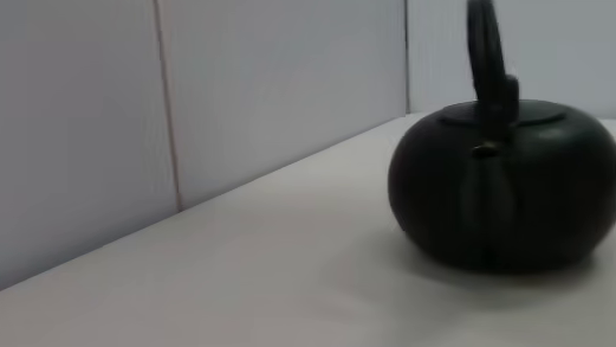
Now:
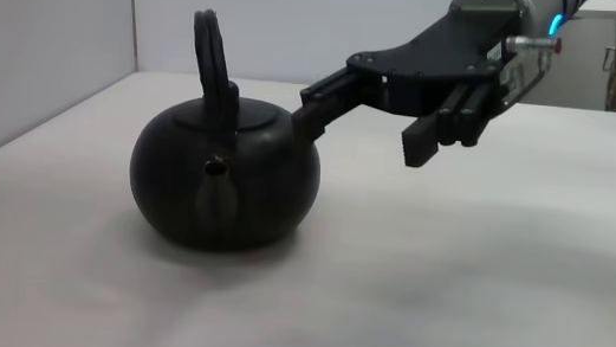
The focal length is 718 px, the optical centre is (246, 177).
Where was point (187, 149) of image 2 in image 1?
[453, 148]
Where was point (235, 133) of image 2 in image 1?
[513, 126]
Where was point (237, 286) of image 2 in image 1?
[514, 309]
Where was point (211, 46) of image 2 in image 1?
[484, 29]
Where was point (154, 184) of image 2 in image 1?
[414, 189]
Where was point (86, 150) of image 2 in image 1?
[348, 179]
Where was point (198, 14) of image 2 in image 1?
[469, 0]
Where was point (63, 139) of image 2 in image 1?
[325, 169]
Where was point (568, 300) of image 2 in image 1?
out of view
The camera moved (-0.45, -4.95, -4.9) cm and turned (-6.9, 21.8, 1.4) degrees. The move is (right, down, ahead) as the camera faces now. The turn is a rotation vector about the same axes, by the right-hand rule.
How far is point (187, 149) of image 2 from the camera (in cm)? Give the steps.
In image 1: (453, 148)
Lens distortion: small
Without the rotation = (453, 148) rotated by (6.9, -21.8, -1.4) degrees = (173, 60)
Parallax in y = 60 - 149 = -89 px
Pixels from centre = 60 - 177 = -117 px
Depth = (focal length · move down - pixels from centre · move ahead) / parallax = (718 · (-4.95) - (-117) · (-4.9)) / (-89) = (-3554.1 - 573.3) / (-89) = -4127.4 / (-89) = 46.4 cm
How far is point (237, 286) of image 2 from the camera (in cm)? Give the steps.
In image 1: (514, 309)
Lens distortion: small
Without the rotation = (514, 309) rotated by (6.9, -21.8, -1.4) degrees = (229, 212)
Parallax in y = 212 - 286 = -74 px
Pixels from centre = 212 - 177 = 35 px
Depth = (focal length · move down - pixels from centre · move ahead) / parallax = (718 · (-4.95) - 35 · (-4.9)) / (-74) = (-3554.1 - (-171.5)) / (-74) = -3382.6 / (-74) = 45.7 cm
